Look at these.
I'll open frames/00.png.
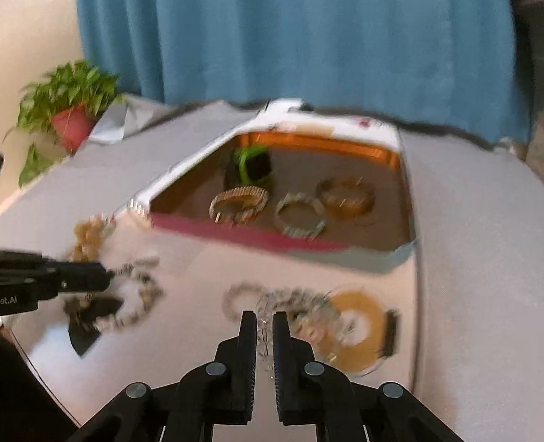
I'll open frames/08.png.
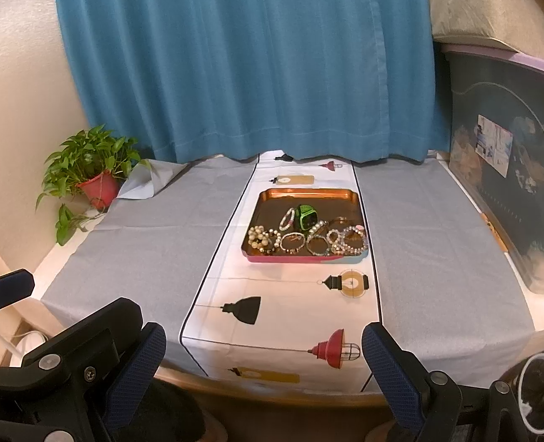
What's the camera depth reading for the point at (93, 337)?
The point at (93, 337) sits about 6 centimetres away.
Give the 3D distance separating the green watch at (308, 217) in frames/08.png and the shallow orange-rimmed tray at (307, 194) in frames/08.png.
About 14 centimetres, straight-line.
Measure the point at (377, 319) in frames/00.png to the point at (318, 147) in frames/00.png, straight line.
Estimated: 30 centimetres.
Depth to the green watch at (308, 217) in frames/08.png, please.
Somewhere near 55 centimetres.
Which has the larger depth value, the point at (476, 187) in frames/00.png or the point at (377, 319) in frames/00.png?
The more distant is the point at (476, 187) in frames/00.png.
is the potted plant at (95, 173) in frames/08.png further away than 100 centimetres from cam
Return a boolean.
False
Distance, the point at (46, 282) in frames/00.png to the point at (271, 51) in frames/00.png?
Around 64 centimetres, point to point.
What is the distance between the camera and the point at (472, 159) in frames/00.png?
Roughly 36 centimetres.
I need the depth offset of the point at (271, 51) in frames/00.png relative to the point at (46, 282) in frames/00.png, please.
By about 43 centimetres.
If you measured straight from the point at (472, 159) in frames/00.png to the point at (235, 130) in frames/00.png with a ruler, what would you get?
Estimated: 46 centimetres.
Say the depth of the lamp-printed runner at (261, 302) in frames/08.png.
42 centimetres from the camera.
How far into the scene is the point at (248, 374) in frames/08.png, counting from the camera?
The depth is 40 centimetres.
